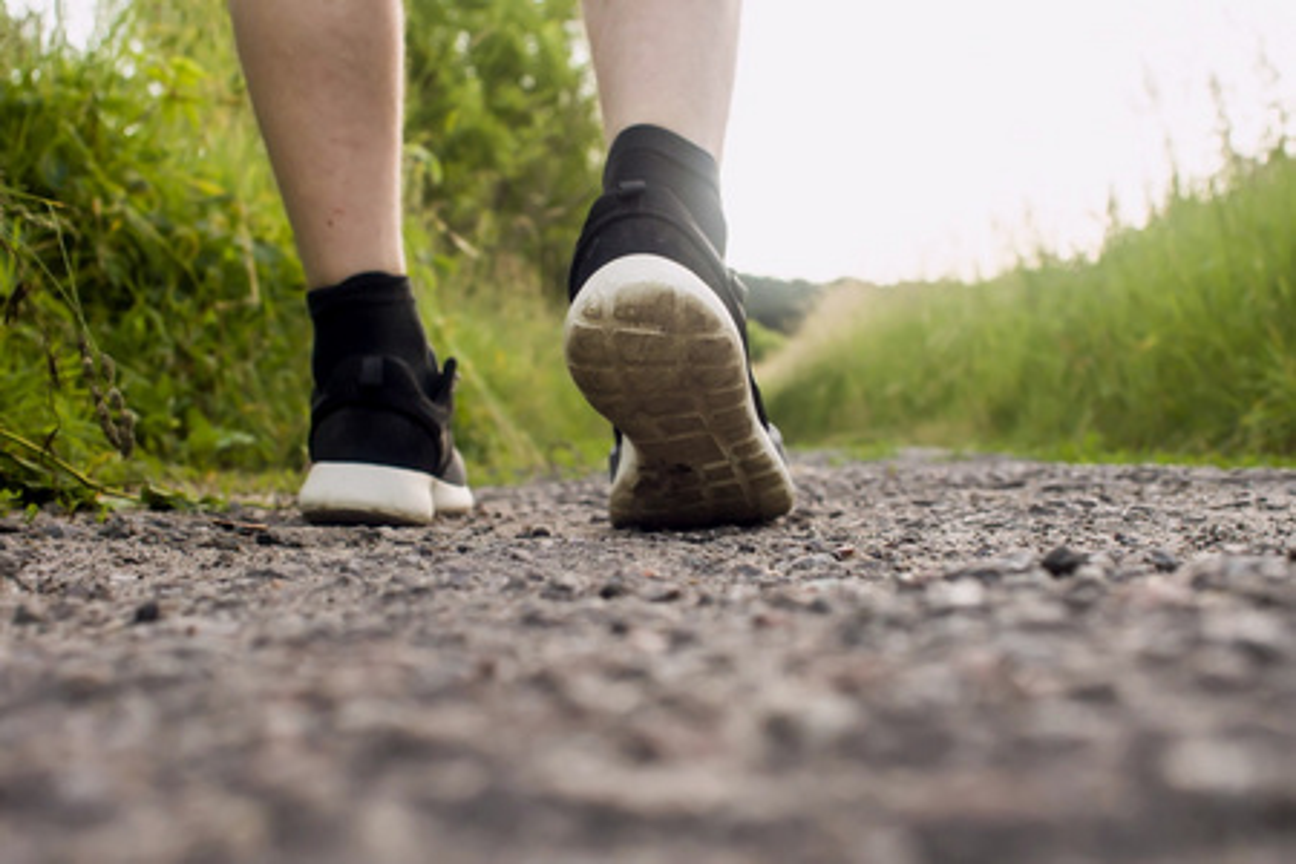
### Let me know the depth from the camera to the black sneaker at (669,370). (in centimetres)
87.6 centimetres

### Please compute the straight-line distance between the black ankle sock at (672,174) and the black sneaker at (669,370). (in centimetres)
12.7 centimetres

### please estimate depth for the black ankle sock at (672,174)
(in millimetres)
940 millimetres

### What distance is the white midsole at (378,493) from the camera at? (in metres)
1.005 metres

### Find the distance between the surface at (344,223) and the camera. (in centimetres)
103.9 centimetres

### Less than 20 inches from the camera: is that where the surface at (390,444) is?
nope

